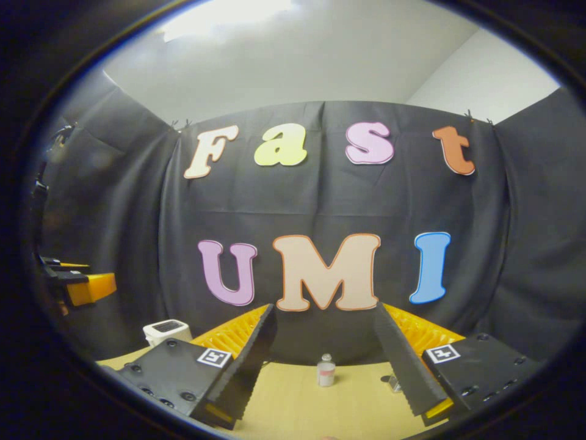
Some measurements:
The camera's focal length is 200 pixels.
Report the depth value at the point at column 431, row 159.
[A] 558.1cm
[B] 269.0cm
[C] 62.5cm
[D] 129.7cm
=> C
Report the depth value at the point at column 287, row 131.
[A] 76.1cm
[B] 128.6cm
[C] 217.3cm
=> A
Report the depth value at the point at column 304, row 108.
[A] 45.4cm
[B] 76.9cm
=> B
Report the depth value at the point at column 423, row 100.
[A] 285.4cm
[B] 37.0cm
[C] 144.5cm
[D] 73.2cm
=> C
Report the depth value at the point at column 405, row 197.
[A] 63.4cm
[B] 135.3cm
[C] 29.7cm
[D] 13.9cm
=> A
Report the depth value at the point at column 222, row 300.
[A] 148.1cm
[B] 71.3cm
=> B
